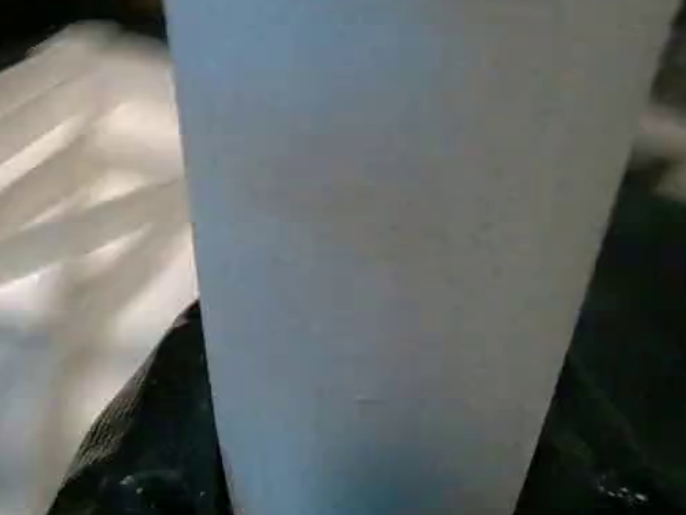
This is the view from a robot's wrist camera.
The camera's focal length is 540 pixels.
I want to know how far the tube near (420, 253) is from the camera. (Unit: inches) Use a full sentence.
In camera coordinates, the tube near (420, 253) has a depth of 1.9 in.

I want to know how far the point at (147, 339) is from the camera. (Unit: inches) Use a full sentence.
In camera coordinates, the point at (147, 339) has a depth of 11.0 in.

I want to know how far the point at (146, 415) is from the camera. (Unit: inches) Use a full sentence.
In camera coordinates, the point at (146, 415) has a depth of 2.6 in.

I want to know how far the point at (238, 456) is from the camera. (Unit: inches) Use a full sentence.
In camera coordinates, the point at (238, 456) has a depth of 2.6 in.

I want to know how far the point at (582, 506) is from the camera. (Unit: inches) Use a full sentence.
In camera coordinates, the point at (582, 506) has a depth of 2.5 in.

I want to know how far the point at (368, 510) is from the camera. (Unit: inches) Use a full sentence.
In camera coordinates, the point at (368, 510) has a depth of 2.5 in.

